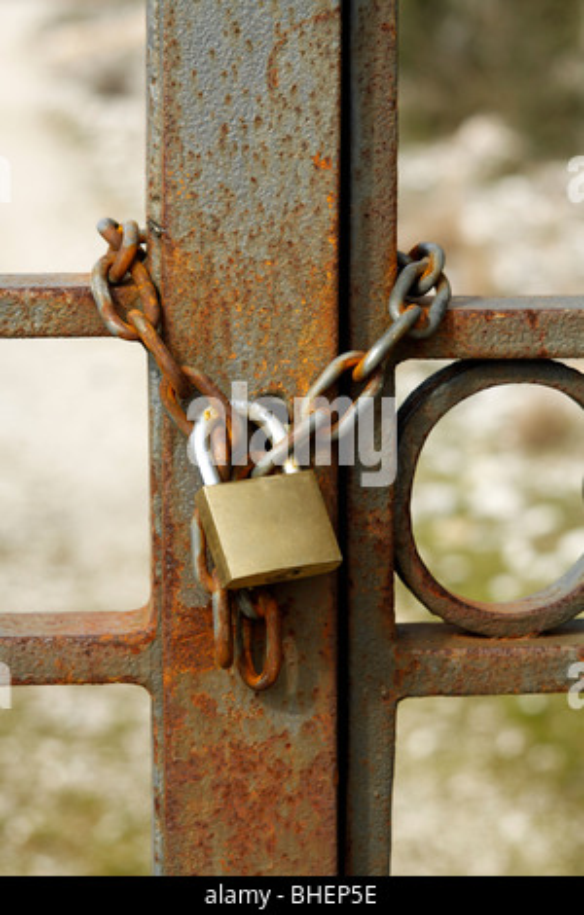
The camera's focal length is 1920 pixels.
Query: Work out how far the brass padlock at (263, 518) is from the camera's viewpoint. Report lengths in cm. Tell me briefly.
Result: Its depth is about 62.8 centimetres.
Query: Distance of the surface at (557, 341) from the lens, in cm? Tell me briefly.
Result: It's 68.5 centimetres away.
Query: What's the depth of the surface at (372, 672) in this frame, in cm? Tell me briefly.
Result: Around 70.9 centimetres.
